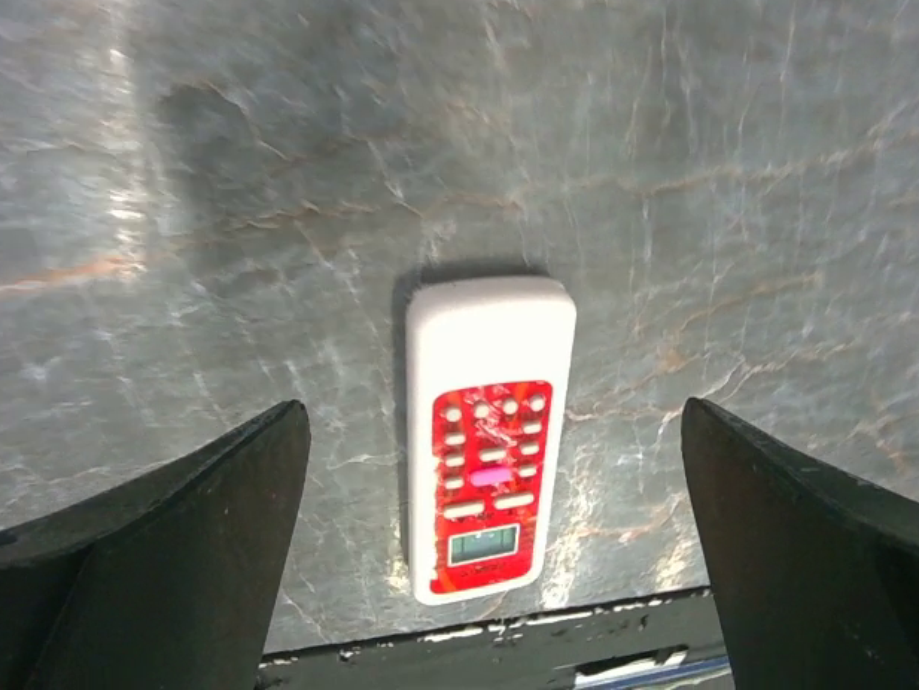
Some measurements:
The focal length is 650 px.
How far in the gripper's pointing direction does the remote at (489, 328) lie beyond the fingertips, in mm? Roughly is fine. Tell me briefly.
I'd say 46 mm.
